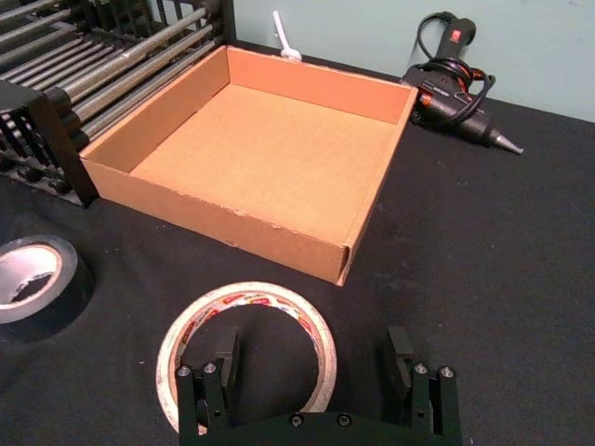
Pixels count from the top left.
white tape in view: True.
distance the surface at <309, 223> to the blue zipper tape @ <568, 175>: Not visible.
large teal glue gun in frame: False.
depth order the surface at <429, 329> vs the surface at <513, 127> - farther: The surface at <513, 127>.
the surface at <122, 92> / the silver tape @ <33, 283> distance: 15.0 centimetres.
